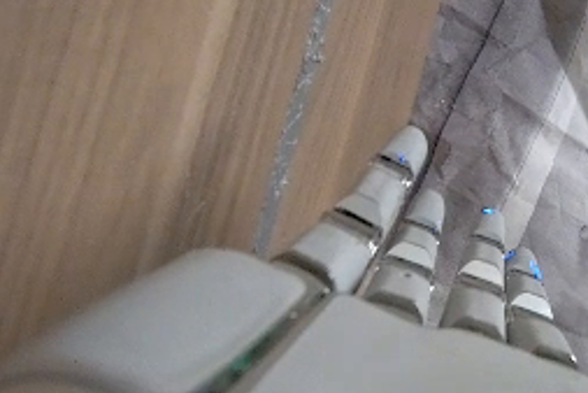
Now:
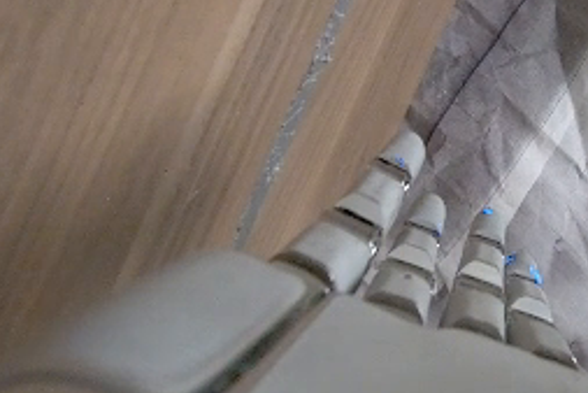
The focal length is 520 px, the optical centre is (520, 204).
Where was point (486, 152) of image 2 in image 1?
[494, 152]
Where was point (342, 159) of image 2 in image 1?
[351, 169]
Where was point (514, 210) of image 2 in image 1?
[533, 205]
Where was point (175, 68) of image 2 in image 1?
[157, 52]
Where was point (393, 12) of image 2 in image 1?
[379, 13]
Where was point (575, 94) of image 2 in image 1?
[574, 77]
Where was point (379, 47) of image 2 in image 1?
[371, 51]
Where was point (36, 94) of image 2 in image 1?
out of view
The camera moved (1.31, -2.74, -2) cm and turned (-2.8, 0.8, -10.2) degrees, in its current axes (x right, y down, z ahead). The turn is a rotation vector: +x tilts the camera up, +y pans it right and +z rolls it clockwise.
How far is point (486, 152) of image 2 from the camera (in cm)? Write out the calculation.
Match in image 1: (494, 152)
Lens distortion: small
Without the rotation = (494, 152) rotated by (2.8, -0.8, 10.2) degrees = (499, 122)
Disparity in y = 122 - 152 = -30 px
Pixels from centre = 122 - 204 = -82 px
Depth = (focal length * move down - pixels from centre * move ahead) / disparity = (520 * (-2.74) - (-82) * (-2)) / (-30) = (-1424.8 - 164) / (-30) = -1588.8 / (-30) = 53.0 cm
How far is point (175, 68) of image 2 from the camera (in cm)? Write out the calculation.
Match in image 1: (157, 52)
Lens distortion: small, but non-square pixels can throw off triangulation
Estimated depth ~ 17.5 cm
